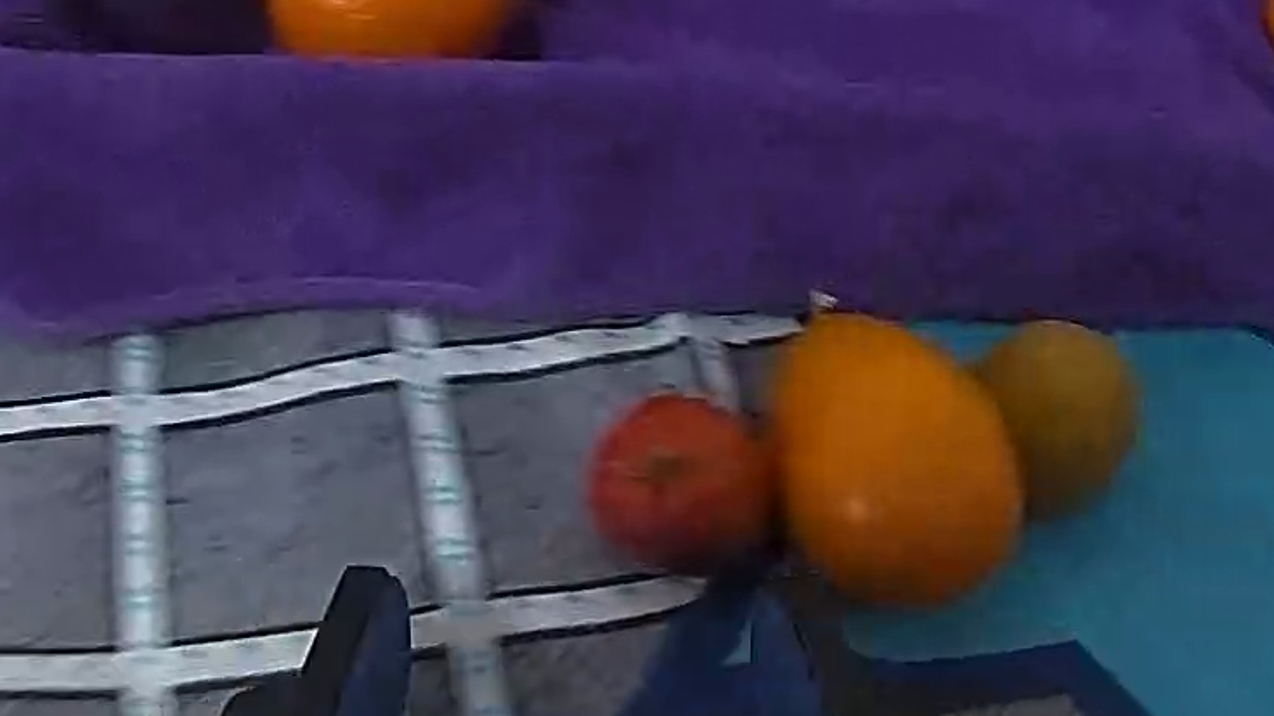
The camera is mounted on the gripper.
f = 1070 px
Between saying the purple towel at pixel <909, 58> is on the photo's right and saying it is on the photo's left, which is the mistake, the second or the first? the second
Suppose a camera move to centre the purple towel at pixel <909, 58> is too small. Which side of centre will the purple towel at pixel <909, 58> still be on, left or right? right
